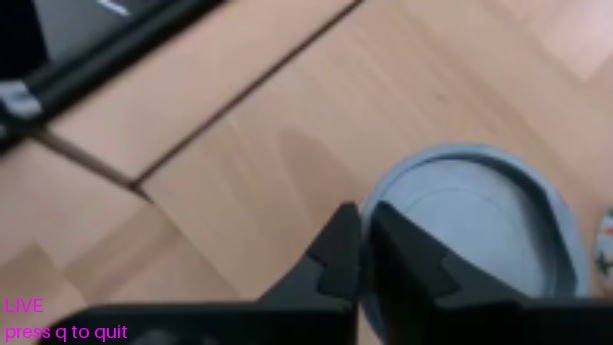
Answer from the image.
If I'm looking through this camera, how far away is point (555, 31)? 24.5 centimeters from the camera.
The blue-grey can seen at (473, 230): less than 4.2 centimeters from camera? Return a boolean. False
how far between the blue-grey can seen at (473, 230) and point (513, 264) Best guess: 1.5 centimeters.
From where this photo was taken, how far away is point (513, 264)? It's roughly 10.3 centimeters from the lens.
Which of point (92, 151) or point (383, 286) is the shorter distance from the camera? Point (383, 286), it seems.
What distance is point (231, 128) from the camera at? It's roughly 17.4 centimeters from the lens.
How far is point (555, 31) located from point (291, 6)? approx 18.0 centimeters
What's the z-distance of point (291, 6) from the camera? About 23.9 centimeters.
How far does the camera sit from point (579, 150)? Roughly 18.2 centimeters from the viewpoint.
